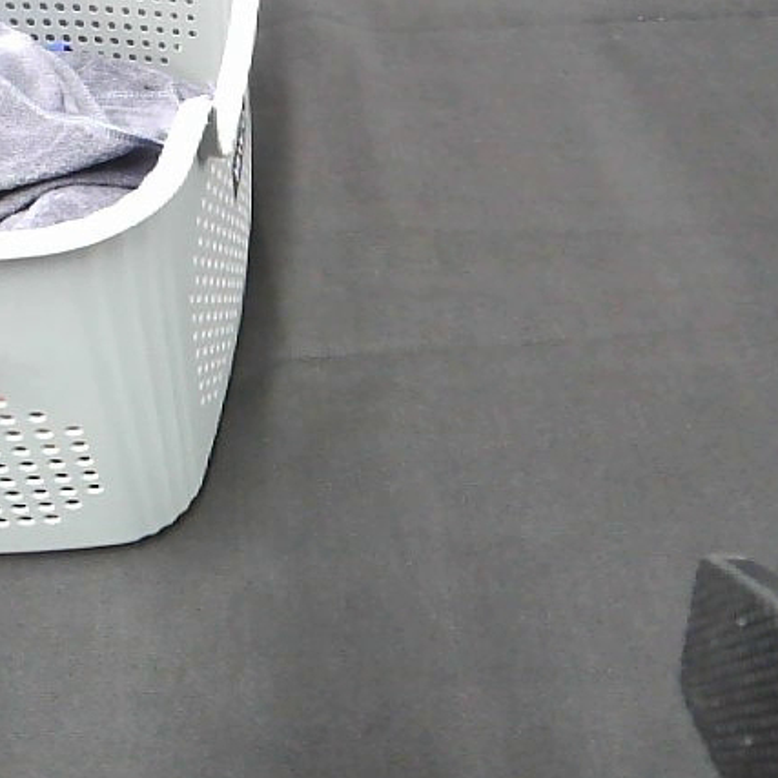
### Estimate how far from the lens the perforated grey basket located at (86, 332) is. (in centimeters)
28.1 centimeters

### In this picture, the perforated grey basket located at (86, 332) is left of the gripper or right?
left

